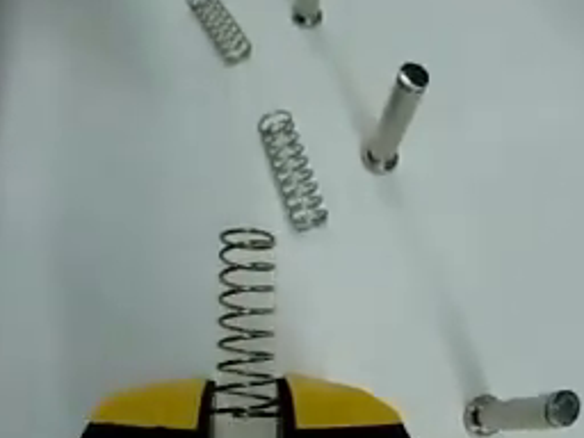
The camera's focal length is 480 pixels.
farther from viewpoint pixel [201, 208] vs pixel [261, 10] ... pixel [261, 10]
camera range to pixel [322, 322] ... 18 centimeters
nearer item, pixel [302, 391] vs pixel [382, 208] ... pixel [302, 391]
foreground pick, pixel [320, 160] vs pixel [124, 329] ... pixel [124, 329]
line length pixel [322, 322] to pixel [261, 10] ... 17 centimeters
